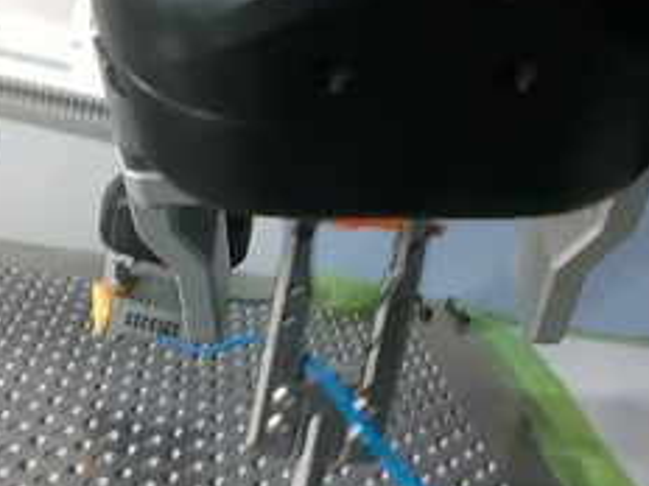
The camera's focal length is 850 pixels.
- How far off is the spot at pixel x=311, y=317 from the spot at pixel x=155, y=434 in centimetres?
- 21.6 centimeters
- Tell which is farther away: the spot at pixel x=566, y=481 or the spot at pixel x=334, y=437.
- the spot at pixel x=566, y=481
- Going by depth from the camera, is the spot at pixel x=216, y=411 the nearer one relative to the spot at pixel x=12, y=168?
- yep
